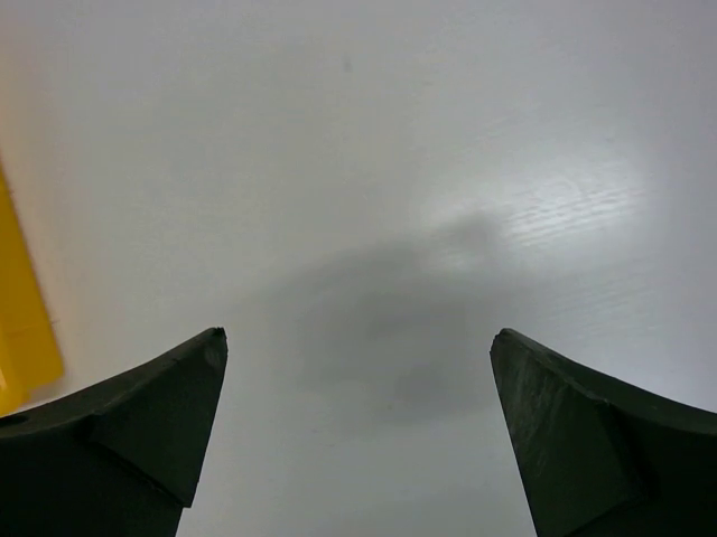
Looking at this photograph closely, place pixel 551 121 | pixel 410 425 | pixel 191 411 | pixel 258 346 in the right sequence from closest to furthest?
pixel 191 411, pixel 551 121, pixel 410 425, pixel 258 346

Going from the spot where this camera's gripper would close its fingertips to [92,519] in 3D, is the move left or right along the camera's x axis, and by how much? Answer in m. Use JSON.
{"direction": "left", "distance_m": 0.044}

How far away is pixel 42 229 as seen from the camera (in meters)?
0.382

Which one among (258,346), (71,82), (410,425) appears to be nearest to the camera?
(410,425)

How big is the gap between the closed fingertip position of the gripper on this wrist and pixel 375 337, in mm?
167

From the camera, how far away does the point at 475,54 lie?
0.931 ft

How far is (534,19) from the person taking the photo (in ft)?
0.898

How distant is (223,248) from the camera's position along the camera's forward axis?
33.9cm

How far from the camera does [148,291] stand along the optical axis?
1.177 ft

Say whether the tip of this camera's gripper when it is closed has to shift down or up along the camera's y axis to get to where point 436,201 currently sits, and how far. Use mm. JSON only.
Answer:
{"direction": "up", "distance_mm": 70}

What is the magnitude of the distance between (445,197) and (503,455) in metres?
0.180

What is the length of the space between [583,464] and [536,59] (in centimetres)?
26.3

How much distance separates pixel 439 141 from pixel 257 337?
0.195 metres

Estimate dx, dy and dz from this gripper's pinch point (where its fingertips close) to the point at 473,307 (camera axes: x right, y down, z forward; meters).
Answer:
(0.074, 0.001, 0.147)

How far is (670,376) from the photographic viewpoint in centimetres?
27.0

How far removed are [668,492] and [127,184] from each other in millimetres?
393

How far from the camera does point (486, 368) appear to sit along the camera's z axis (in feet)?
0.973

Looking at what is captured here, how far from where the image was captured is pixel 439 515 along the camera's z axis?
12.24 inches

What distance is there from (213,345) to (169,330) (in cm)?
25.1

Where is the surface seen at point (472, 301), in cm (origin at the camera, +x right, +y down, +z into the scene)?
(7.1, 1.8, 29.6)

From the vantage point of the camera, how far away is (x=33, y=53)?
1.210 ft

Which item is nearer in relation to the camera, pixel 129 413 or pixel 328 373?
pixel 129 413

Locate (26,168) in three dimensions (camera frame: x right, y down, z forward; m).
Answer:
(-0.298, -0.093, 0.381)

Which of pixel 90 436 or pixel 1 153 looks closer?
pixel 90 436

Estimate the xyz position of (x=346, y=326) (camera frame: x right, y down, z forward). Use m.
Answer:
(-0.014, 0.038, 0.319)

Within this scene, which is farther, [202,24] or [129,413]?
[202,24]

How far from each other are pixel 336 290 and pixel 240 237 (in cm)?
8.6
